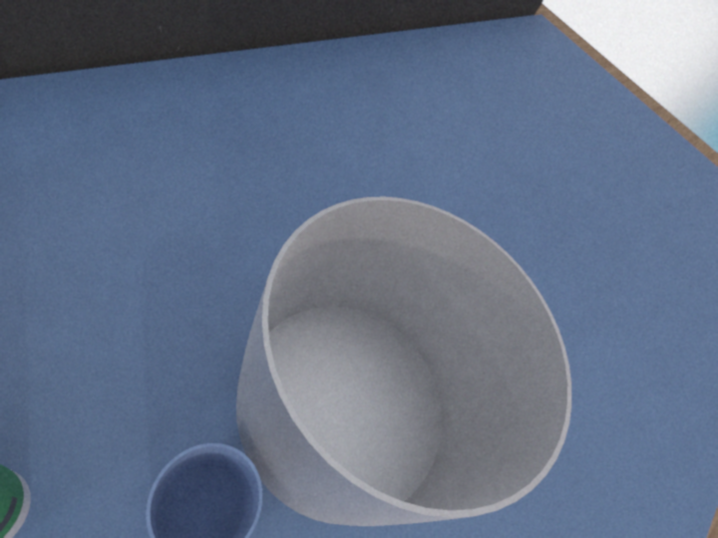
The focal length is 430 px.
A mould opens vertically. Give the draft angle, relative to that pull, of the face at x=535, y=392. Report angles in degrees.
approximately 0 degrees
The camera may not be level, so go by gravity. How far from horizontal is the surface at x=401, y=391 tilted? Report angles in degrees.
approximately 0 degrees
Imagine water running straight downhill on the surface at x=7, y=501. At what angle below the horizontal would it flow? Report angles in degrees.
approximately 90 degrees
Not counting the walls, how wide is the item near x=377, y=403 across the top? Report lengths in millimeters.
approximately 178 millimeters
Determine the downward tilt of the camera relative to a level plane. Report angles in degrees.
approximately 52 degrees
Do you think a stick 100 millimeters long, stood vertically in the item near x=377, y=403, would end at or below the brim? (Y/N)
Y
